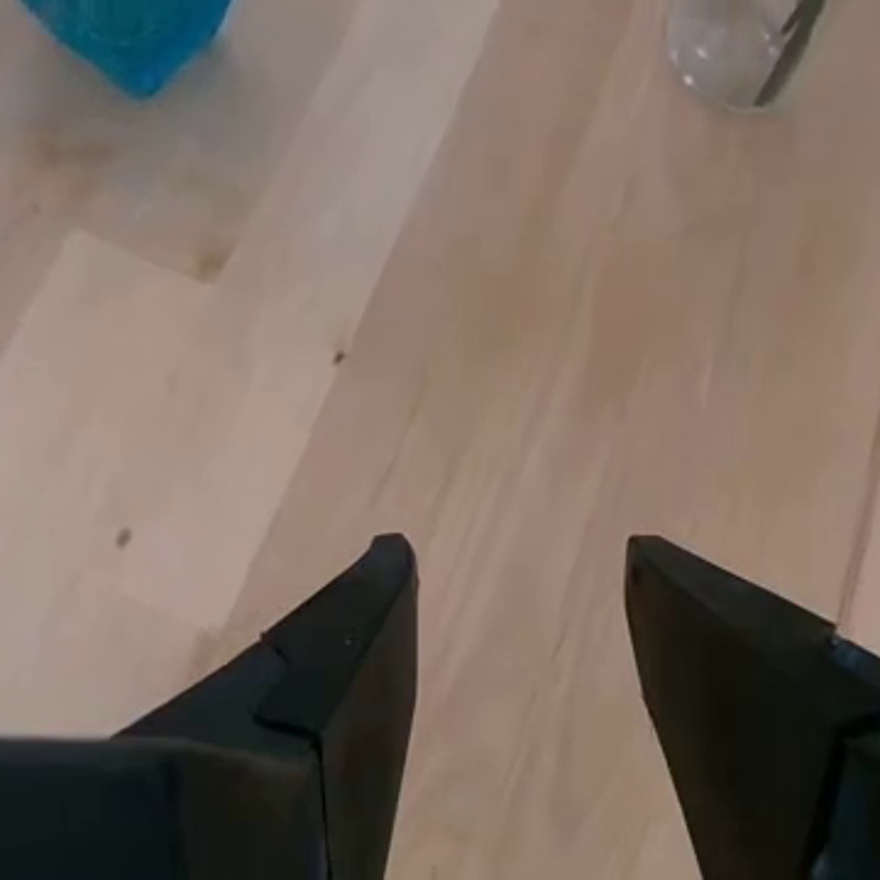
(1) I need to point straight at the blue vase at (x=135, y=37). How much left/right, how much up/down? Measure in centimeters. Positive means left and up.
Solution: +10.5, +9.1
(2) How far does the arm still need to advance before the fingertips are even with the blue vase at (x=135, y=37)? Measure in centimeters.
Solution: 16.6
